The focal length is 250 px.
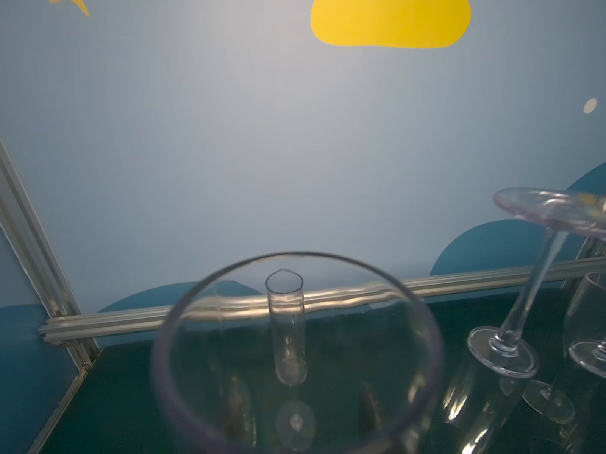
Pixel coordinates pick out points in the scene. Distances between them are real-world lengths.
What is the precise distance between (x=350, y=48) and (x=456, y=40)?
17.4cm

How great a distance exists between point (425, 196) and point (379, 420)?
406 millimetres

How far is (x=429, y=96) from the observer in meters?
0.462

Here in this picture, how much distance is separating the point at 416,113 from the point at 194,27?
0.363 m

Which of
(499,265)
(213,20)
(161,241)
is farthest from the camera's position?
(499,265)

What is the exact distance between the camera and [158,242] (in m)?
0.453

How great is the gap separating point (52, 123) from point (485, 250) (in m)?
0.842

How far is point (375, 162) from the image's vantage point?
483 mm

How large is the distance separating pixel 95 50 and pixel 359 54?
369 mm

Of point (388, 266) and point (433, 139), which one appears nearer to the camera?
point (433, 139)

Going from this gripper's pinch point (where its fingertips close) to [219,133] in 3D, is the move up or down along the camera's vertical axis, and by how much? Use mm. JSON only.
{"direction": "up", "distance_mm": 196}

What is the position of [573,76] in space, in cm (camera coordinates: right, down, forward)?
(47.8, -24.7, 49.9)

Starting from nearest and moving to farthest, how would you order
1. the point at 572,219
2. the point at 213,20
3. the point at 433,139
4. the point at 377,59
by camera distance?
the point at 572,219, the point at 213,20, the point at 377,59, the point at 433,139

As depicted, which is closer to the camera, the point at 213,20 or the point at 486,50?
the point at 213,20

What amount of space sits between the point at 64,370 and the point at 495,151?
0.915 metres

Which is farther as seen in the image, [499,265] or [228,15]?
[499,265]

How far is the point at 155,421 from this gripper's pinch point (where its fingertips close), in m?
0.421

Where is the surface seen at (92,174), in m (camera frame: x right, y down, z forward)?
(-0.332, -0.076, 0.400)

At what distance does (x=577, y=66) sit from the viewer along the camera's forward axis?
1.623 feet

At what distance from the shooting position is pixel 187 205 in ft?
1.451

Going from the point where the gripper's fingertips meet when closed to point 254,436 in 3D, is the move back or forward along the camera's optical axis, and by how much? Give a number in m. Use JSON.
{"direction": "back", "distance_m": 0.025}

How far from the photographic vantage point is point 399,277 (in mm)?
589

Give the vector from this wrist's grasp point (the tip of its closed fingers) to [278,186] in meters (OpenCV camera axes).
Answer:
(-0.042, -0.124, 0.374)

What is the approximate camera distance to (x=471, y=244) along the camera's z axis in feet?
1.950

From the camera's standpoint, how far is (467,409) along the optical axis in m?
0.210

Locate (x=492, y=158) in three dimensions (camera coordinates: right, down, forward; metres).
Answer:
(0.369, -0.121, 0.526)

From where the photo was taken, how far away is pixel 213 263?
1.601ft
